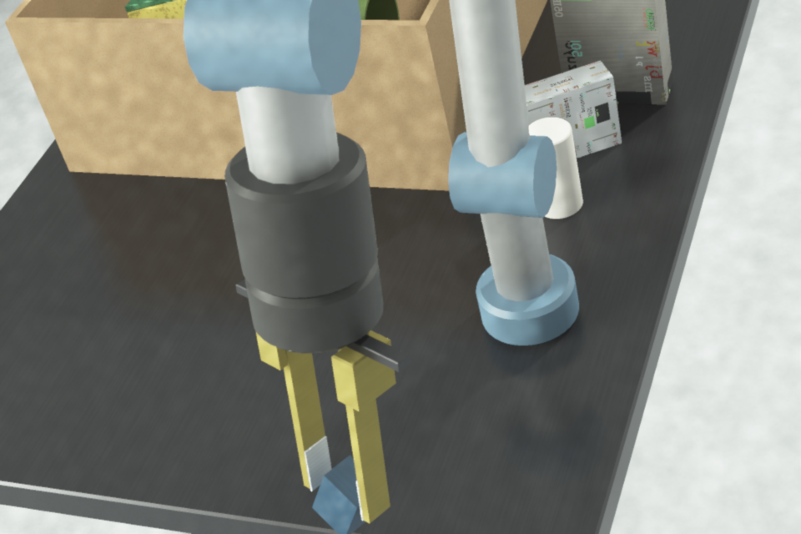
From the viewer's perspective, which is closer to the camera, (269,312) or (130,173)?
(269,312)

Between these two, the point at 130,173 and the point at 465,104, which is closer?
the point at 465,104

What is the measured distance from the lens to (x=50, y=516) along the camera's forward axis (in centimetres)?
226.4

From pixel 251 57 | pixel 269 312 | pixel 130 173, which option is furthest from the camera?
pixel 130 173

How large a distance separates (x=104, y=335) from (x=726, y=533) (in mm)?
1049

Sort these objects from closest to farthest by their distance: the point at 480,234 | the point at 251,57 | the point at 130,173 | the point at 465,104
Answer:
1. the point at 251,57
2. the point at 465,104
3. the point at 480,234
4. the point at 130,173

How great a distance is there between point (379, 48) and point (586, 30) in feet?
0.654

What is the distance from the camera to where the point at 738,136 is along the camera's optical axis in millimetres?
2616

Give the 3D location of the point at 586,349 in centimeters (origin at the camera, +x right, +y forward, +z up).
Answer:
(13.9, 112.7, -6.2)

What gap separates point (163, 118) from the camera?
4.447 ft

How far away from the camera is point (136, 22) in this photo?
1.287 metres

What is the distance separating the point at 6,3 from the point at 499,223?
271.5 centimetres

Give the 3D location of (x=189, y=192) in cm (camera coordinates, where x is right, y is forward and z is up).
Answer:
(-19.4, 138.0, 6.9)

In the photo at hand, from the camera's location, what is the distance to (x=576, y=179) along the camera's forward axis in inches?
48.50

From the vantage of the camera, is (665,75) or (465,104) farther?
(665,75)

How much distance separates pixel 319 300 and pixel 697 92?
69.3 cm

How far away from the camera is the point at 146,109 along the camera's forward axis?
135.4 centimetres

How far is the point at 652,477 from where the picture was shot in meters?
2.089

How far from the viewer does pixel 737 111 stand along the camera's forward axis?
2.669 m

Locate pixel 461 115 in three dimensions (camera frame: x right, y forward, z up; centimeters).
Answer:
(5.3, 128.6, 13.0)

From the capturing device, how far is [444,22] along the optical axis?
1231 millimetres

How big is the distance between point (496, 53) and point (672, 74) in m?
0.392

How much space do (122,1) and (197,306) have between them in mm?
400
